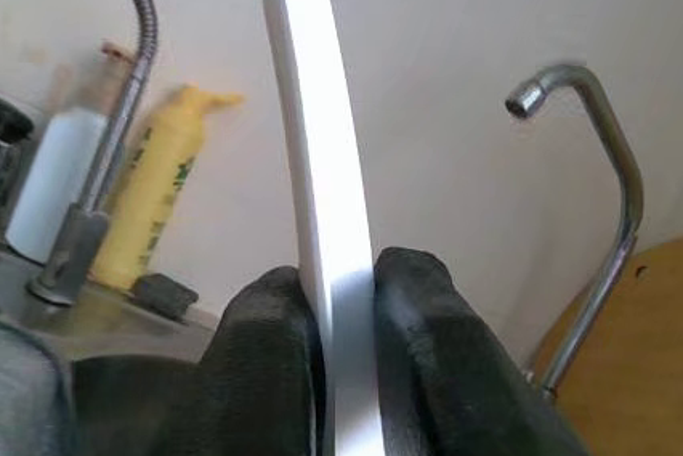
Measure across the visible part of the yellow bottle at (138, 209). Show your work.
Physical size: about 19.0 cm
Opposite edges: (98, 281), (206, 91)
Size in pixels = sqrt((206 - 98)^2 + (281 - 91)^2) = 219 px
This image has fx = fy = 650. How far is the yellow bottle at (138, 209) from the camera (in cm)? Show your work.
Distance = focal length * physical size / size in pixels = 650 * 19.0 / 219 = 56.4 cm
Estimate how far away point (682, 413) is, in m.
0.53
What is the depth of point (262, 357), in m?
0.07
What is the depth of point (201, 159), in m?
0.60
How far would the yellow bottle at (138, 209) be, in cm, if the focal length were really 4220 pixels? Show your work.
Distance = focal length * physical size / size in pixels = 4220 * 19.0 / 219 = 366.1 cm
